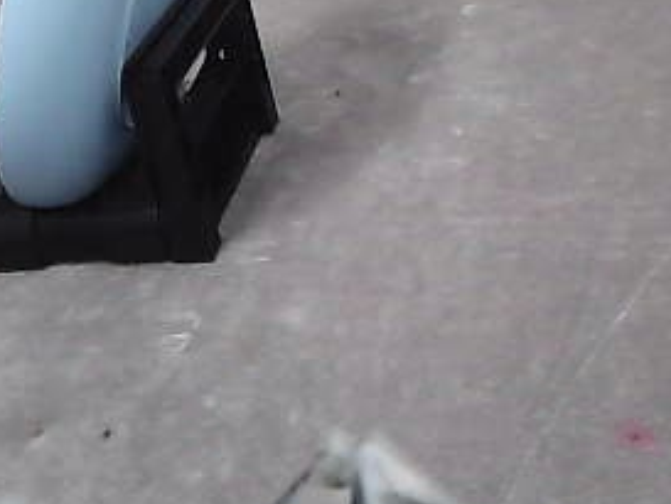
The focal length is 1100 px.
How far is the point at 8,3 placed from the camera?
0.341 m

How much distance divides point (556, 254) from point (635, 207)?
0.039 m

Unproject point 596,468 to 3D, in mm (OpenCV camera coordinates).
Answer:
(69, 58, 294)

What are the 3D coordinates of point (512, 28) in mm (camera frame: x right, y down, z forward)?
(89, -112, 555)

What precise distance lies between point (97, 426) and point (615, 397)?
159 mm

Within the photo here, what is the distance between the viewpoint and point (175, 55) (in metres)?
0.401

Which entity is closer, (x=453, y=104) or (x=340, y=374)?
(x=340, y=374)

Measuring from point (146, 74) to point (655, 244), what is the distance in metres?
0.184

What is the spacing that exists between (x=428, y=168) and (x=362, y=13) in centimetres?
18.9

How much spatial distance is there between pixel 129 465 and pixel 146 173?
123mm

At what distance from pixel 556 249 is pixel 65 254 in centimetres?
19.0

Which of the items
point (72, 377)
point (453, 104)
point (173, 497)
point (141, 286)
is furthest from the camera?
point (453, 104)

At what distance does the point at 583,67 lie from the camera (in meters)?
0.503

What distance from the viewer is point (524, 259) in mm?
383

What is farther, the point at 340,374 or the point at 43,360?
the point at 43,360

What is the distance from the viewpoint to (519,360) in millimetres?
336

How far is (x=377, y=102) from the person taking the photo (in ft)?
1.685

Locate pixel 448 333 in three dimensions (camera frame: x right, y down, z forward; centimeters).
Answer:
(3.6, 2.6, 35.5)

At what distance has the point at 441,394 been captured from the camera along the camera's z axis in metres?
0.330

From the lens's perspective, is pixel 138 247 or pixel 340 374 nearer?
pixel 340 374

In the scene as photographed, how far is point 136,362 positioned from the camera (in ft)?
1.225

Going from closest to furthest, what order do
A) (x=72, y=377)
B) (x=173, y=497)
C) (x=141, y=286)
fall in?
(x=173, y=497) < (x=72, y=377) < (x=141, y=286)

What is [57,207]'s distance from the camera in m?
0.425
